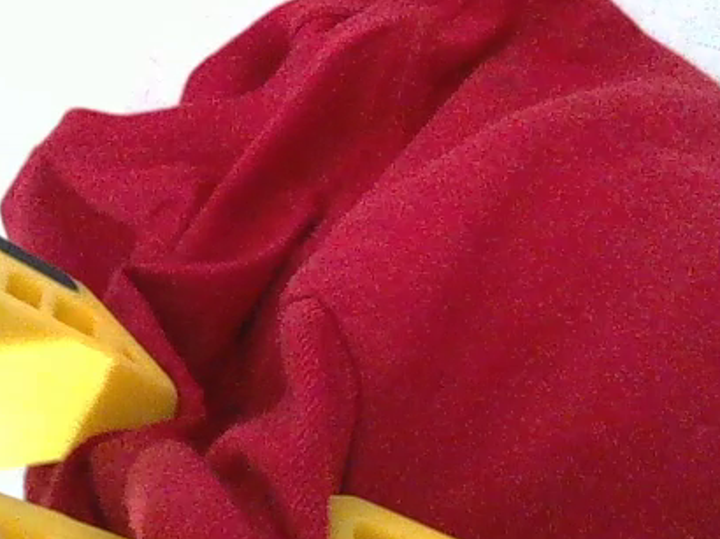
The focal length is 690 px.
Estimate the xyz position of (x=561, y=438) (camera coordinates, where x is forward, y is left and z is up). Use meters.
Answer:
(0.143, -0.040, -0.034)

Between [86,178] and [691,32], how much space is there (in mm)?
209

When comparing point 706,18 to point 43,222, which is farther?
point 706,18

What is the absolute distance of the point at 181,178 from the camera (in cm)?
21.6

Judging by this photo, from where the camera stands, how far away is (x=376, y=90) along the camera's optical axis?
0.726 feet

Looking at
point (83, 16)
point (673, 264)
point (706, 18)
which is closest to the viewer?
point (673, 264)

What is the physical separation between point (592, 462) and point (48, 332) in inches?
4.40

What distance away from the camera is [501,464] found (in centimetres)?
14.1

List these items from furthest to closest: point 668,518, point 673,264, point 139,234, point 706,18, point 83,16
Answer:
point 83,16
point 706,18
point 139,234
point 673,264
point 668,518

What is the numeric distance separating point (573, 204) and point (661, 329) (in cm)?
3.5

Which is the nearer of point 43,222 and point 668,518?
point 668,518

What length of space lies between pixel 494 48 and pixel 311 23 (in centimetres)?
6.9

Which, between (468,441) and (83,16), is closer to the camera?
(468,441)

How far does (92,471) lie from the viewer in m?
0.136

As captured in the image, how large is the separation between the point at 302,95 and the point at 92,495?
0.130 meters

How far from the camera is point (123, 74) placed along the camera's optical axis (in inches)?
12.33

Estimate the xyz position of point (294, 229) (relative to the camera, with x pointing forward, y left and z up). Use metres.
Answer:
(0.202, 0.020, 0.012)

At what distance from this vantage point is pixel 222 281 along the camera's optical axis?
185 millimetres

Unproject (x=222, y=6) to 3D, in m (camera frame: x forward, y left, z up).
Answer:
(0.311, 0.063, 0.121)

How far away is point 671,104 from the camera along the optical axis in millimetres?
188

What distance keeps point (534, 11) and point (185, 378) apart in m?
0.173

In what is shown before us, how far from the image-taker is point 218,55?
10.41 inches

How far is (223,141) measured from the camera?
0.741 feet
